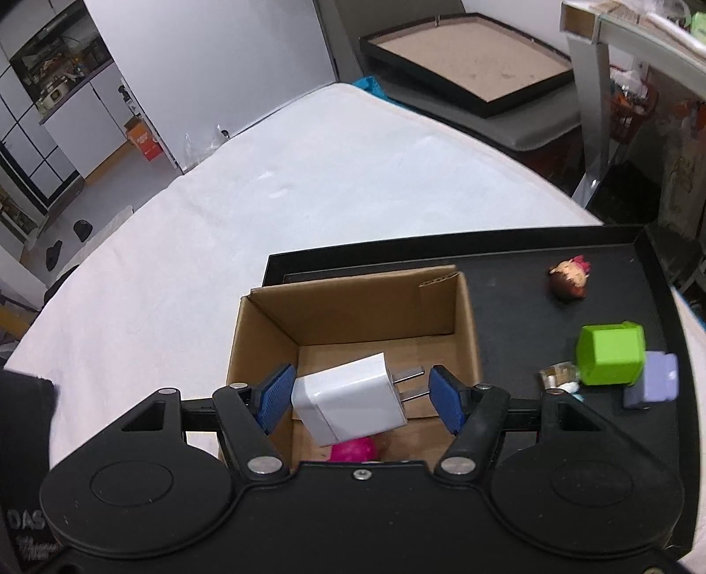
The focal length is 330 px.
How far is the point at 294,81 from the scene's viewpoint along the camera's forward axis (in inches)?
51.44

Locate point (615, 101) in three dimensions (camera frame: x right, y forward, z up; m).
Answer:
(0.386, 0.326, 0.288)

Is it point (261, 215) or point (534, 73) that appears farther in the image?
point (534, 73)

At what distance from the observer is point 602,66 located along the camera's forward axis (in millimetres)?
222

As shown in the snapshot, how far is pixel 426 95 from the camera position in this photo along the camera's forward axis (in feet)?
1.744

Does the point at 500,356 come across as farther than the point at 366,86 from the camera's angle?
No

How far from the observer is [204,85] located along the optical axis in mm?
1069

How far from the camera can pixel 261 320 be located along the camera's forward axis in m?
0.236

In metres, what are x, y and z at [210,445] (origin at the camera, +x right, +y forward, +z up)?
(-0.142, 0.259, -0.144)

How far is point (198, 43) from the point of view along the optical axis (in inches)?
36.23

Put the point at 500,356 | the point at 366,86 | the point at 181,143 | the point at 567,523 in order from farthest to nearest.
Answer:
the point at 181,143
the point at 366,86
the point at 500,356
the point at 567,523

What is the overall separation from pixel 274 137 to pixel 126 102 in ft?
4.452

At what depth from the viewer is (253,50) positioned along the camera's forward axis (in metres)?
1.085

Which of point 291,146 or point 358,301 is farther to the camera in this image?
point 291,146

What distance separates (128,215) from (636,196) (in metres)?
1.923

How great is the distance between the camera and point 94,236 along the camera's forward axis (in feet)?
4.435

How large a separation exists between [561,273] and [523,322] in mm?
55

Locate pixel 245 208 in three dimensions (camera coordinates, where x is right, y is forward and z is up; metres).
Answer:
(-0.162, 0.424, 0.112)

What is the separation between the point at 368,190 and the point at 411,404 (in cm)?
25.7

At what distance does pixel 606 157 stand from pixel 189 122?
4.795 feet

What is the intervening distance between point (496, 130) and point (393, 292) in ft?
1.226

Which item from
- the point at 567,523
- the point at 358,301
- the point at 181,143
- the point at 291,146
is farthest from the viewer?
the point at 181,143

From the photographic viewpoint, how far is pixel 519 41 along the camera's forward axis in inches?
22.42
